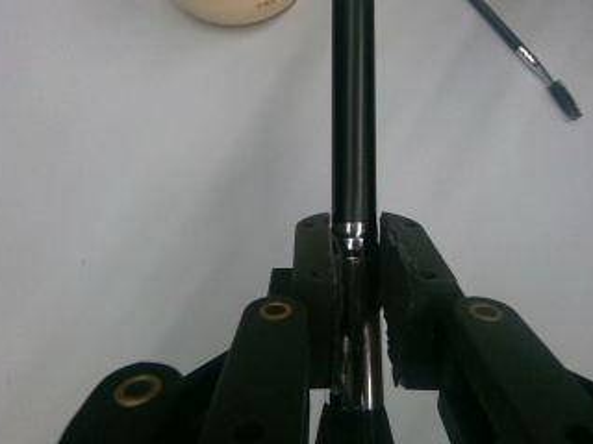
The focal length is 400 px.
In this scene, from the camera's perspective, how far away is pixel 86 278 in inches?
9.35

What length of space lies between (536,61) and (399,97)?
0.286 ft

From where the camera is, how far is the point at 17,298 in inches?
9.40

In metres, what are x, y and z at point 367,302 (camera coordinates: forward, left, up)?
(0.090, -0.016, -0.018)

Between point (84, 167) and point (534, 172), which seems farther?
point (84, 167)

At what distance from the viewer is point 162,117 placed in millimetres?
257

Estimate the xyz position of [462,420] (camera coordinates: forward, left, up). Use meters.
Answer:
(0.061, -0.026, -0.031)

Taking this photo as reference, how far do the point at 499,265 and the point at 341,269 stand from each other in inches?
6.37

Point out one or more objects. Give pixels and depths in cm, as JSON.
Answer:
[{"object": "black tube", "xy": [353, 111], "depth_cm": 8.7}]

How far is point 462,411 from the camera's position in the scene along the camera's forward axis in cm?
6.2

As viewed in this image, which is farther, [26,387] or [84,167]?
[84,167]

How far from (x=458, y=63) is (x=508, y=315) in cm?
22.3

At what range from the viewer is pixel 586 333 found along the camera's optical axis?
204mm

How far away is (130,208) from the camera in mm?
245

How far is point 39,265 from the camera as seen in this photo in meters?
0.242

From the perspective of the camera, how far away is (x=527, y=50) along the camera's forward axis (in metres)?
0.239

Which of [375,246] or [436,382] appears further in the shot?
[375,246]

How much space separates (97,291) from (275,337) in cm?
20.4
